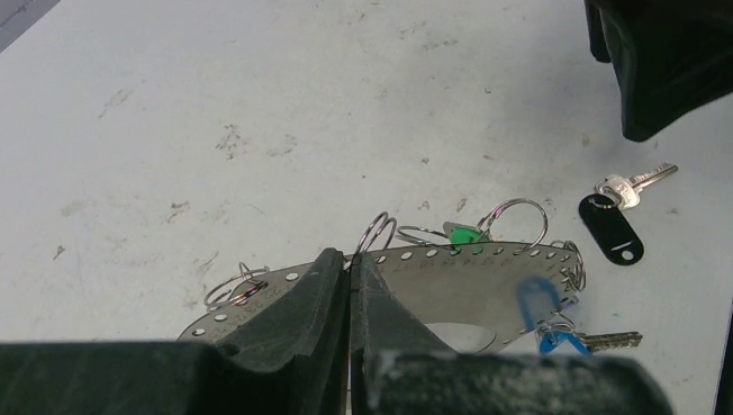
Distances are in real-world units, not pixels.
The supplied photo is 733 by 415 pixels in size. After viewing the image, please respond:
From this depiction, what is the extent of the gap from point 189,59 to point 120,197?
15.8cm

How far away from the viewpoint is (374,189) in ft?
1.111

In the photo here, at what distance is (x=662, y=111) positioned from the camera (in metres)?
0.229

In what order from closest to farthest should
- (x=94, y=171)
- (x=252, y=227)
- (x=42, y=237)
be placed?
(x=252, y=227) < (x=42, y=237) < (x=94, y=171)

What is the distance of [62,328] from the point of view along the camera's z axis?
0.328 metres

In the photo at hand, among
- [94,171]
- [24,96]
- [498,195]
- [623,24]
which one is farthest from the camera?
[24,96]

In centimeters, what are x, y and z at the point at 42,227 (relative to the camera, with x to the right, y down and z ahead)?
(-25.7, 1.6, 38.2)

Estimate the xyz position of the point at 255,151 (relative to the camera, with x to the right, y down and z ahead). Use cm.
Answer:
(-8.7, -4.4, 38.1)

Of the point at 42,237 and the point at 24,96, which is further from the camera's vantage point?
the point at 24,96

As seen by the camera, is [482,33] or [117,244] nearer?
[117,244]

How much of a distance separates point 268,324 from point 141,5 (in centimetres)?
56.0

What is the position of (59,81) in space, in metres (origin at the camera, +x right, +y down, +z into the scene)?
(-0.312, -0.128, 0.488)

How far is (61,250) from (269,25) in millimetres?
269

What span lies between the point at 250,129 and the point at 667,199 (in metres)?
0.301

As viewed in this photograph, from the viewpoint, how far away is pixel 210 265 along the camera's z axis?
33.1cm

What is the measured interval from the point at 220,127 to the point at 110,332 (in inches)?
6.97

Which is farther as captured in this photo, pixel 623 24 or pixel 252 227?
pixel 252 227

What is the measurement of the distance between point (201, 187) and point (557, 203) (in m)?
0.255

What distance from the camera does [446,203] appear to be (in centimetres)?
32.2

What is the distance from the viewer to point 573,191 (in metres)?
0.308

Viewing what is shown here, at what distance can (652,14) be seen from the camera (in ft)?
0.612

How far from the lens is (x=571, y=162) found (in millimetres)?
320

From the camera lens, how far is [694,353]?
24.7cm
